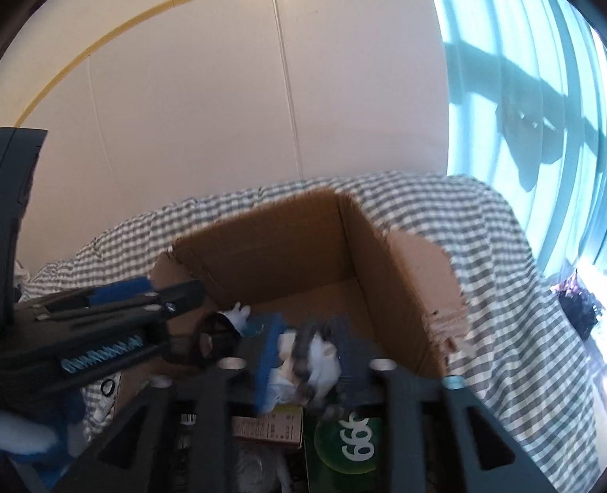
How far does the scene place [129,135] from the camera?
0.35 metres

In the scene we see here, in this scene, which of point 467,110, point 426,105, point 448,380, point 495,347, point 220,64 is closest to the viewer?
point 448,380

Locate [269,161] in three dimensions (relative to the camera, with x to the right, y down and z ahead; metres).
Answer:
(-0.063, -0.157, 0.429)

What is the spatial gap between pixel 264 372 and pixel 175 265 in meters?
0.25

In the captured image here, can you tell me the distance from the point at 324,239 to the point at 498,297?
259 mm

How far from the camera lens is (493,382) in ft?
0.56

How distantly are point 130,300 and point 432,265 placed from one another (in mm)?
172

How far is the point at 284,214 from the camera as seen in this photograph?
256mm

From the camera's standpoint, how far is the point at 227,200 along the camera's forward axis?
1.283 ft

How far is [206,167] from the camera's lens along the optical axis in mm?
419

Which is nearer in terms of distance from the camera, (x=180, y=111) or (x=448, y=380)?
(x=448, y=380)

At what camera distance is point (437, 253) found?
148mm

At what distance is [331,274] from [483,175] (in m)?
0.60

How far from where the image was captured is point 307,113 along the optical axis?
15.22 inches

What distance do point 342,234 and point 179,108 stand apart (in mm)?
368

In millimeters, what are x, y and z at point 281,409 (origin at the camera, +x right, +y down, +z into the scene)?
(-15, 106, 133)

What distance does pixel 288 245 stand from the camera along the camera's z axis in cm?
28.2

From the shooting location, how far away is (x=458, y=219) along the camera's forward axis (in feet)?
0.98

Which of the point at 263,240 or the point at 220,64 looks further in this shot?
the point at 220,64

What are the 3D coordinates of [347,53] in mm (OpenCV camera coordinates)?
(76, -343, 327)

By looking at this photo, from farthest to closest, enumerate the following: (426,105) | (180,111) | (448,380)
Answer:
(426,105) > (180,111) > (448,380)

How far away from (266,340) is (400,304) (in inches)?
3.78
